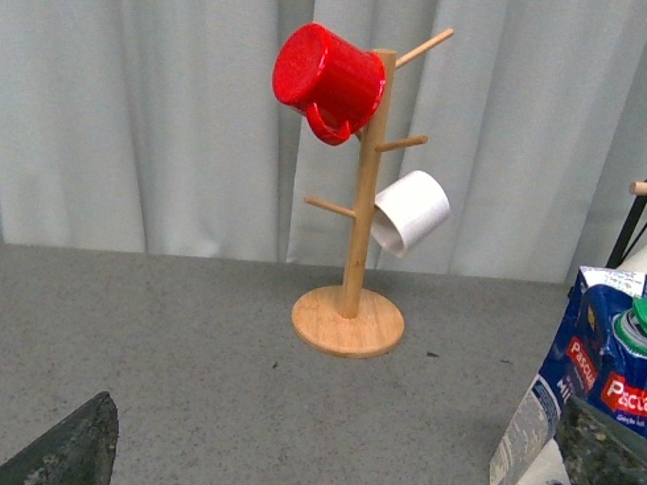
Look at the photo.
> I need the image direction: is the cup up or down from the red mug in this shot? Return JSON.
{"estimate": "down"}
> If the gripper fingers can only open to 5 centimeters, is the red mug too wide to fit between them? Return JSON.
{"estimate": true}
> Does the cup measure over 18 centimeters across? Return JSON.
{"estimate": false}
